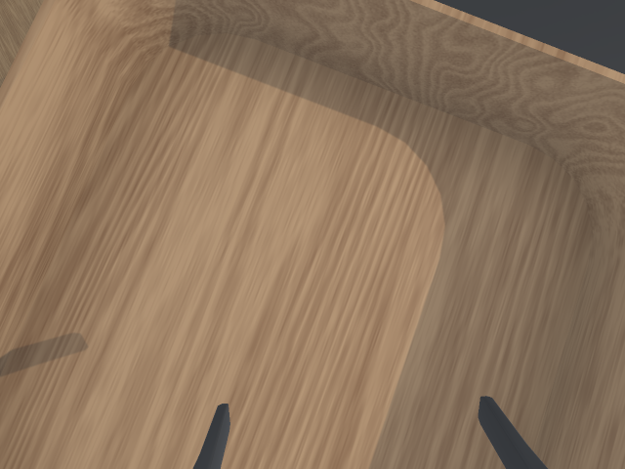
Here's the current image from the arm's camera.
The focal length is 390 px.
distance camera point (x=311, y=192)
0.194 m
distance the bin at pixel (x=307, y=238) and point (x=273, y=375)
0.067 m
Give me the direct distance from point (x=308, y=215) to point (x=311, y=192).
0.012 m
